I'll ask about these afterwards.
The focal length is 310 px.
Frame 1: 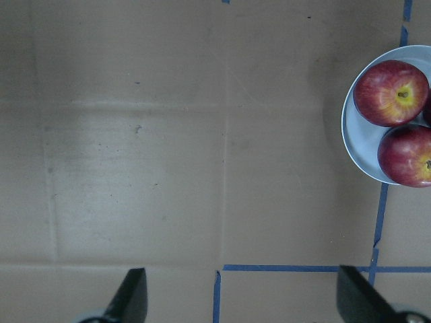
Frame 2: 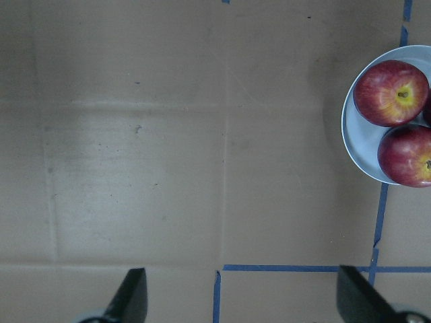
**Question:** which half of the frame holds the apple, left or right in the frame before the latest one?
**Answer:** Right

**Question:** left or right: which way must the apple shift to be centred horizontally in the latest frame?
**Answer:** Left

